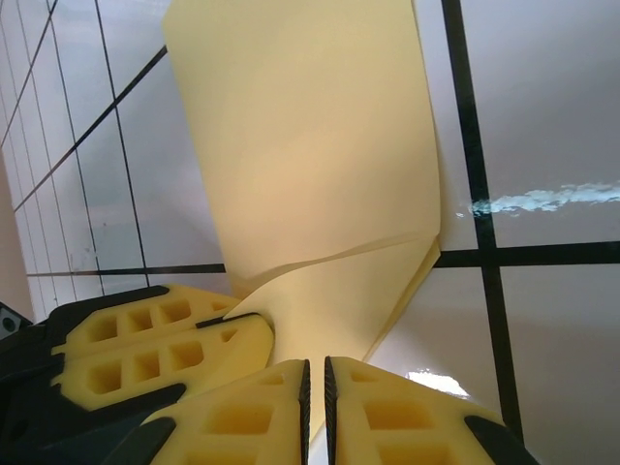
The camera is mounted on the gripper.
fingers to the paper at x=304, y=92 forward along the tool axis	0.052 meters
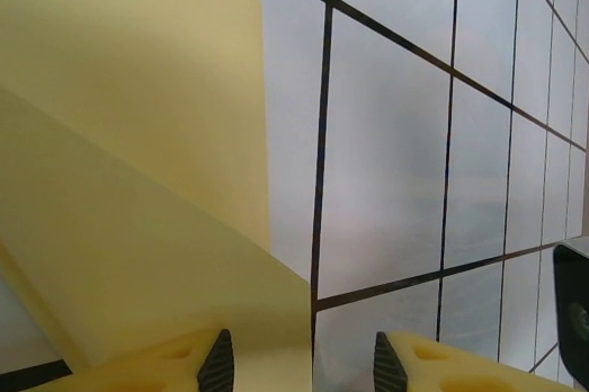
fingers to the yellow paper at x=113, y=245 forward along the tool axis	0.007 meters
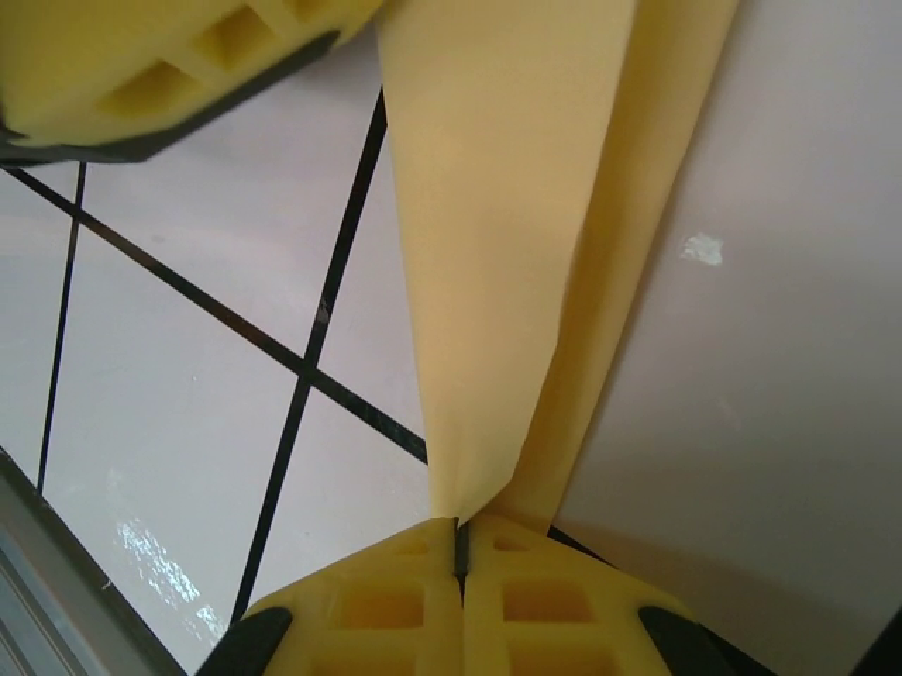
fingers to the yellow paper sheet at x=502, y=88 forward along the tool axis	0.022 meters
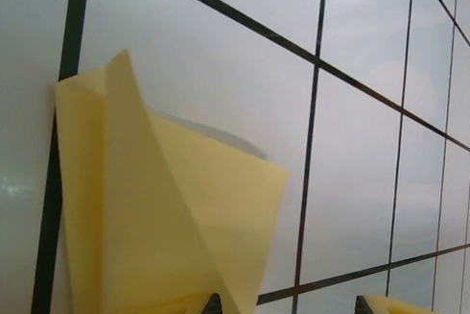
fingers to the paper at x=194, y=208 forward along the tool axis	0.026 meters
